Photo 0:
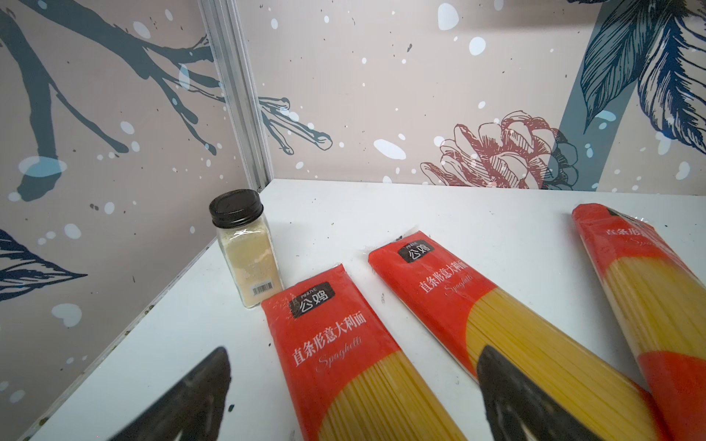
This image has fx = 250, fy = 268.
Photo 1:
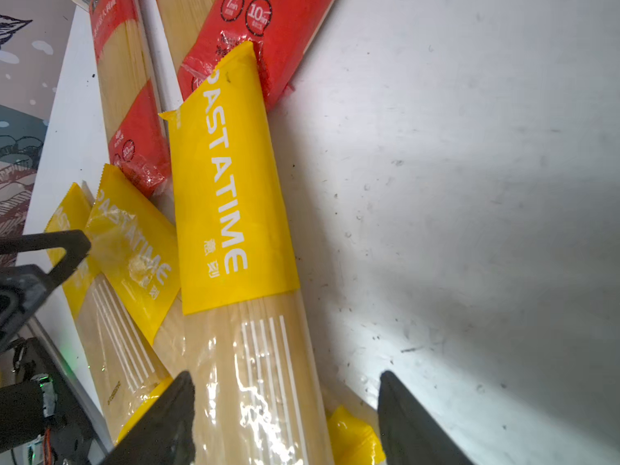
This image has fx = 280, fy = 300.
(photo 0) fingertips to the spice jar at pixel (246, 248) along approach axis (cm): 12.5
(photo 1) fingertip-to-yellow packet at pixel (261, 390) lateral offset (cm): left: 1.2
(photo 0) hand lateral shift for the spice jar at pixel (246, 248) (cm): left: 9.1
